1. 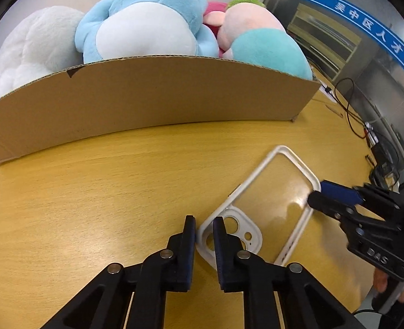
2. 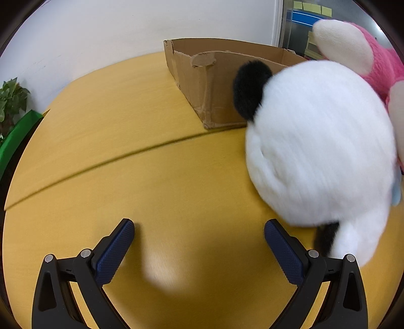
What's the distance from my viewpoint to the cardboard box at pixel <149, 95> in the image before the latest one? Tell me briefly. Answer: 16.2 centimeters.
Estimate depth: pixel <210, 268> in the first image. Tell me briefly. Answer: That's 11.8 centimeters.
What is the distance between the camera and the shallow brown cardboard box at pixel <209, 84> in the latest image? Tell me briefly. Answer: It's roughly 14.8 centimeters from the lens.
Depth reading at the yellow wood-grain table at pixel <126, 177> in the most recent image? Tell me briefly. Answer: Looks like 18.4 centimeters.
